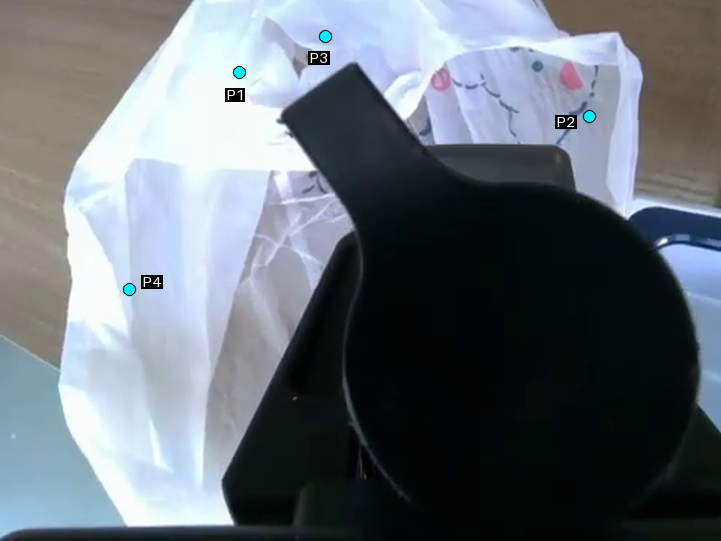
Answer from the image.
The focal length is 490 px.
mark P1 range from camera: 25 cm
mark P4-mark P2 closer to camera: mark P2
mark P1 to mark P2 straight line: 17 cm
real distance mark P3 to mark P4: 18 cm
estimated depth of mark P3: 23 cm
